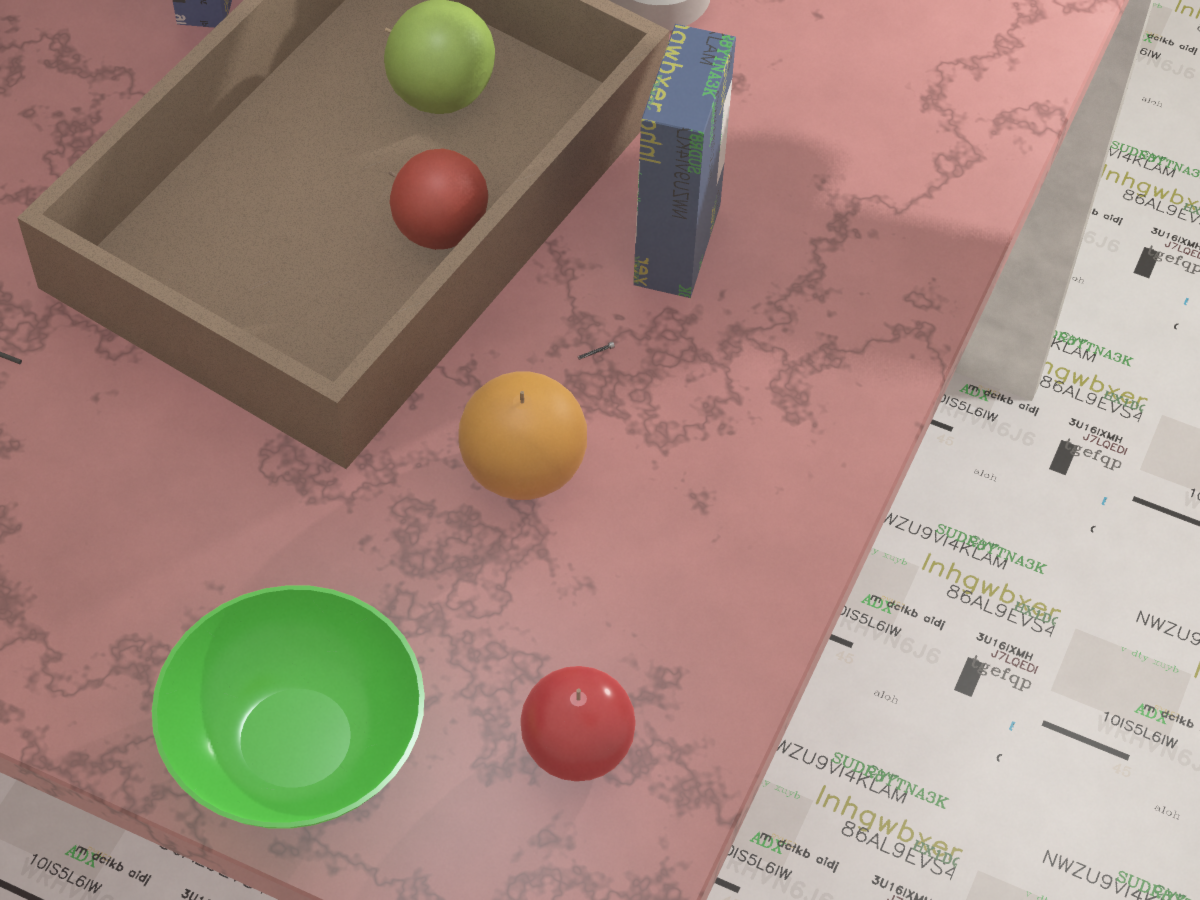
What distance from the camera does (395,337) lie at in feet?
4.871

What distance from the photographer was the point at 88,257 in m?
1.516

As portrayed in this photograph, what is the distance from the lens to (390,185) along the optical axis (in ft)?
5.401

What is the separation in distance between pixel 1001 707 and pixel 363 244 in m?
0.835

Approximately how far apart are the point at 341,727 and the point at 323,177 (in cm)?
43.0

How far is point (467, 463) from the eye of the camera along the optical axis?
1478 millimetres

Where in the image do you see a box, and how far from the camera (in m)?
(682,159), 1.484 m

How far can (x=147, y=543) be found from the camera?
1485 millimetres

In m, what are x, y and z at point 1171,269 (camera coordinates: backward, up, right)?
(-2.428, 0.186, 0.588)

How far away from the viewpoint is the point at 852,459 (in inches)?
60.22

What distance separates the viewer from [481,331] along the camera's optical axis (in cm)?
158.2

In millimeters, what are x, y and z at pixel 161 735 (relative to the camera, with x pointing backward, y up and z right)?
(-1360, -165, -253)

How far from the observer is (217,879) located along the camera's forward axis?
80.28 inches

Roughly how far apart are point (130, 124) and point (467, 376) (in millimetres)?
283

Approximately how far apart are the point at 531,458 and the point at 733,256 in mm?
255

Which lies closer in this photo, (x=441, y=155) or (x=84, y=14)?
(x=441, y=155)

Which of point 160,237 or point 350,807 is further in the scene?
point 160,237

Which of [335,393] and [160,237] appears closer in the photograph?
[335,393]
